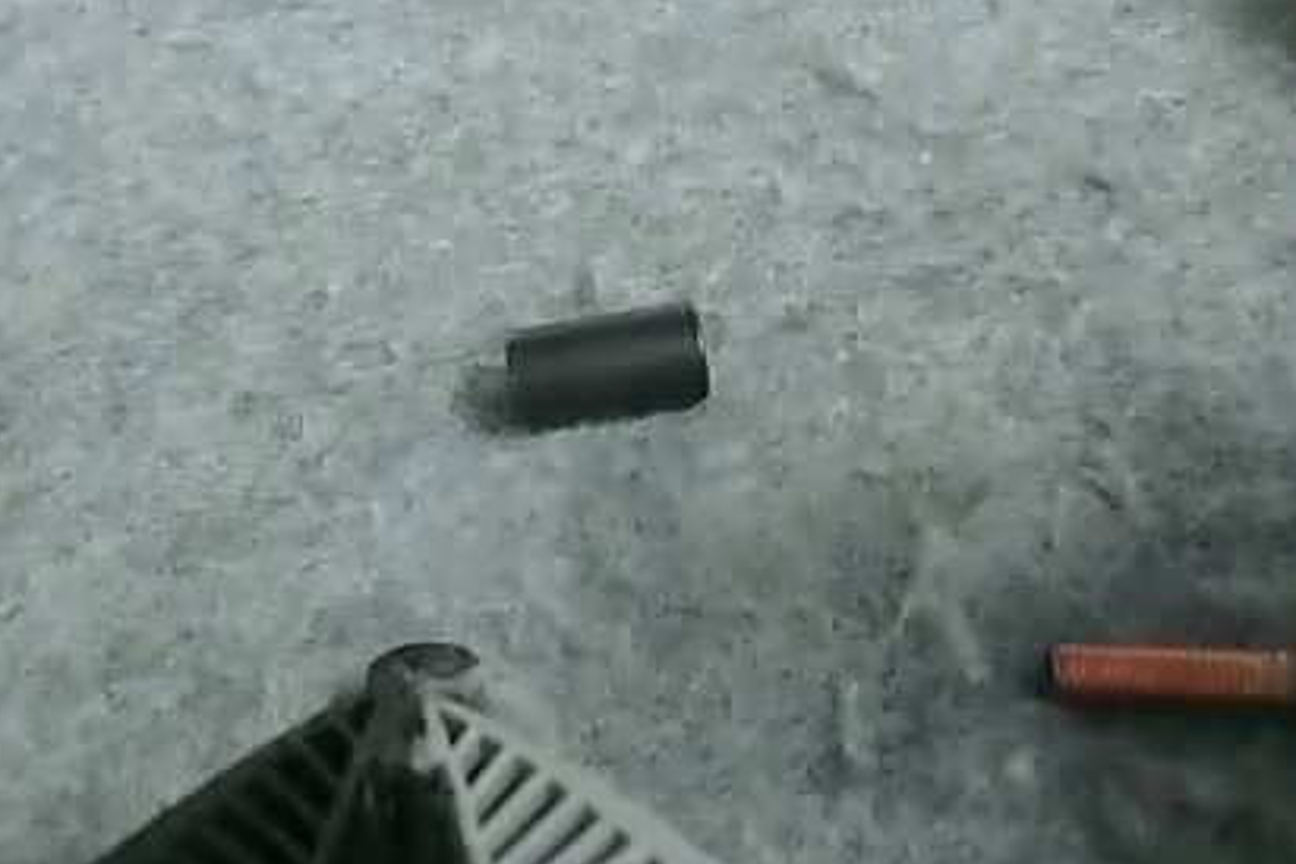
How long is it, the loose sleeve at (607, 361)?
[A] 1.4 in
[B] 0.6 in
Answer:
A
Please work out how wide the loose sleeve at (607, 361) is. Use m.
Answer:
0.018 m.
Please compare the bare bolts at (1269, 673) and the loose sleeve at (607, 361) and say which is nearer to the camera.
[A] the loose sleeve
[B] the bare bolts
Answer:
B
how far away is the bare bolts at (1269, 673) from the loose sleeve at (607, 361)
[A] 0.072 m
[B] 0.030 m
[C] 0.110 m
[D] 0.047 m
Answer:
C
